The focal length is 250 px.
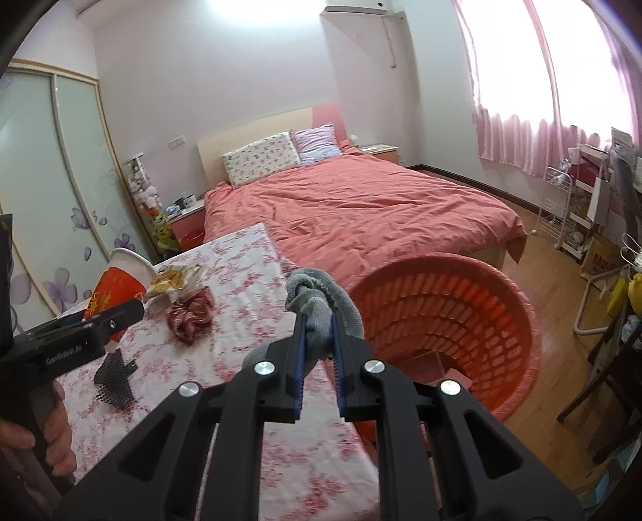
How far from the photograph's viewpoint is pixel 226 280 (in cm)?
40.5

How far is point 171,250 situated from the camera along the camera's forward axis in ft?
7.25

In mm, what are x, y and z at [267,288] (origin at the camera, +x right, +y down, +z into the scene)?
(-78, 40, 361)

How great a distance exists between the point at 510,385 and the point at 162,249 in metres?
2.74

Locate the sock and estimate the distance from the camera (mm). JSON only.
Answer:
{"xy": [321, 305], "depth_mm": 119}

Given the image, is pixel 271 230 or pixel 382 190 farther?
pixel 382 190

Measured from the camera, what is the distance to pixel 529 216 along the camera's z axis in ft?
5.23

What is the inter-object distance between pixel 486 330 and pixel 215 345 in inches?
15.72

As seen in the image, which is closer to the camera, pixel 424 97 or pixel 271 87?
pixel 271 87

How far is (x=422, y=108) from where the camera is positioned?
8.016 ft

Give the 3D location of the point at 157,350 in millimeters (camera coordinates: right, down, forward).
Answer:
(-239, 131, 289)

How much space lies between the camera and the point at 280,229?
108.7cm

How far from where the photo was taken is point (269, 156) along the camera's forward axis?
2081 mm

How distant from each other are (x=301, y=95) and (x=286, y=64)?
1.311 feet

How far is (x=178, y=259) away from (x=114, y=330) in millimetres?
454

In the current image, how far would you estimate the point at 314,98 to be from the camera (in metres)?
2.19

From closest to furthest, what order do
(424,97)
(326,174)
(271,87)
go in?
(326,174) < (271,87) < (424,97)

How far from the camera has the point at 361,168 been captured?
68.63 inches
